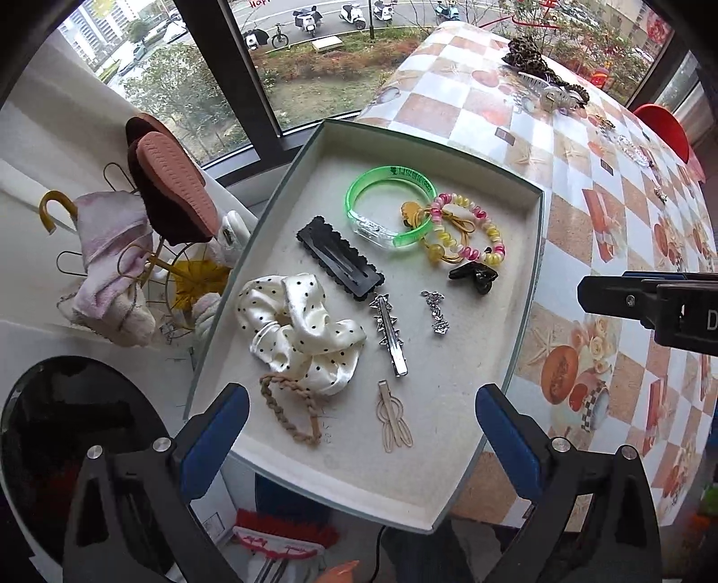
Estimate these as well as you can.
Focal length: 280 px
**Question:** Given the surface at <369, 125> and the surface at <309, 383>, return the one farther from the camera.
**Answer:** surface at <369, 125>

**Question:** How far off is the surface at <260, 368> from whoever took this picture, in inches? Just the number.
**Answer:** 8.2

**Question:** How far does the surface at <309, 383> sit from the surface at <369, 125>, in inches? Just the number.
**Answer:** 8.5

